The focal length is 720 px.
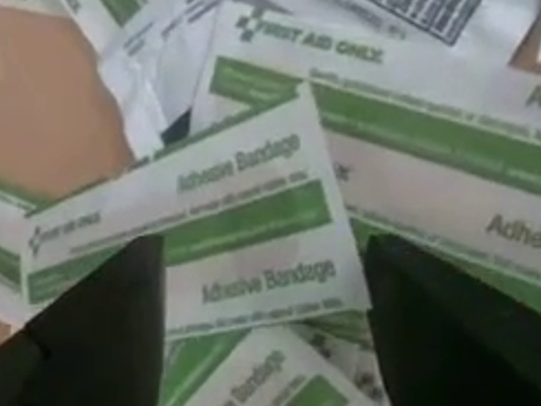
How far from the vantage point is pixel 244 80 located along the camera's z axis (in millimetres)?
131

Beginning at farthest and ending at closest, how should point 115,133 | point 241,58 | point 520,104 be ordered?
point 115,133
point 241,58
point 520,104

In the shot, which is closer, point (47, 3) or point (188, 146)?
point (188, 146)

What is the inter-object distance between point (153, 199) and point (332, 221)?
0.128 feet

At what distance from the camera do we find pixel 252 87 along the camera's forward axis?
13.0 cm

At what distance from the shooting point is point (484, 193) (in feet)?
0.370

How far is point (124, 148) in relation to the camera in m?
0.151

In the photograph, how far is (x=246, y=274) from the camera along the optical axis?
132mm

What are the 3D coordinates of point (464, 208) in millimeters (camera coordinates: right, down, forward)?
(30, 1, 115)

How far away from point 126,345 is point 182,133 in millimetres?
69

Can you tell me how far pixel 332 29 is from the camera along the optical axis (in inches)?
4.76

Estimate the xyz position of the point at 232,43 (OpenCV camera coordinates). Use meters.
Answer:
(-0.007, -0.030, 0.131)

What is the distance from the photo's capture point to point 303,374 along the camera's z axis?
0.130 metres

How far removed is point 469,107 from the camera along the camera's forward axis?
11.2 centimetres

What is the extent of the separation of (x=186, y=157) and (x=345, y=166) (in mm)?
33

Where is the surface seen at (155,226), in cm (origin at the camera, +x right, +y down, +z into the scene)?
(-2.3, 0.4, 14.2)

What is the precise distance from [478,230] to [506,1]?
0.035m

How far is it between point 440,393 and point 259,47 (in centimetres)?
7.0

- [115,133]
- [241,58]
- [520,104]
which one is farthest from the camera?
[115,133]

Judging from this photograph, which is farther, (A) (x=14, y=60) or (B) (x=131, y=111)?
(A) (x=14, y=60)

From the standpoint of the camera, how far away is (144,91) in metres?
0.144
